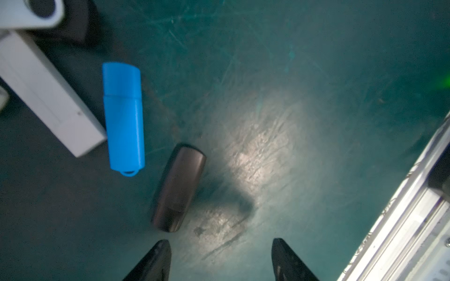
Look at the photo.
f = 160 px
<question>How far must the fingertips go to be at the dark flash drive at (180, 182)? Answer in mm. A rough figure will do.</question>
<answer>40 mm</answer>
